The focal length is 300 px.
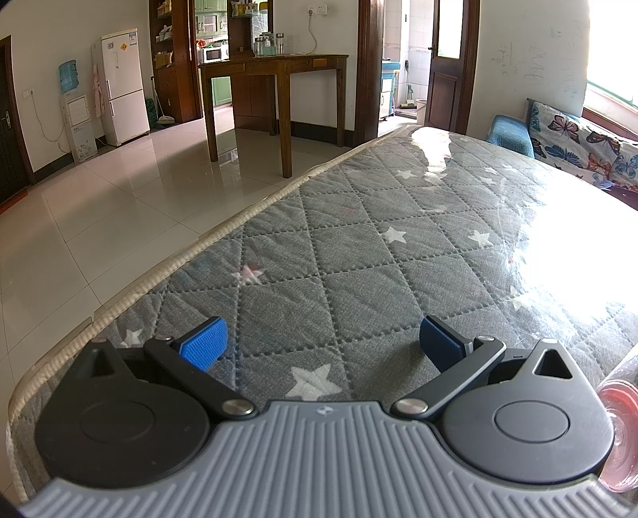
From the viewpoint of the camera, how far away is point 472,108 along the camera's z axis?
1.784 metres

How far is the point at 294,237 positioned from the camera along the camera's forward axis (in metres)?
0.240

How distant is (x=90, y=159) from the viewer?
2.742 m

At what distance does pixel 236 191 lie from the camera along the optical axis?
187.2 centimetres

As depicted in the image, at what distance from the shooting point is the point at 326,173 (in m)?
0.342

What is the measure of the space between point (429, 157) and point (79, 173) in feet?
11.872

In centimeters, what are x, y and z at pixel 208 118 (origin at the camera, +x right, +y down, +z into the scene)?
(-92.4, -104.2, 205.4)

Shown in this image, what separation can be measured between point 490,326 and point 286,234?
6.65 inches

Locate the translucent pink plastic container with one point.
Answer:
(620,422)

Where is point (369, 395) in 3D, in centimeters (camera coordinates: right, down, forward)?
(2.2, 7.3, 13.6)

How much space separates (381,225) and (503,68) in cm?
210.2

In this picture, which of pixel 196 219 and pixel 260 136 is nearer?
pixel 196 219

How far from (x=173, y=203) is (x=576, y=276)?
2006mm

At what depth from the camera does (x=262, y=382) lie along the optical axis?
0.141 metres

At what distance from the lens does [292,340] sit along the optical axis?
16.4cm

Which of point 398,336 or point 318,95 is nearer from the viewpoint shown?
point 398,336

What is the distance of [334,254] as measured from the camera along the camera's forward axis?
224 mm

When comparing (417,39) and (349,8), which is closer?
(349,8)
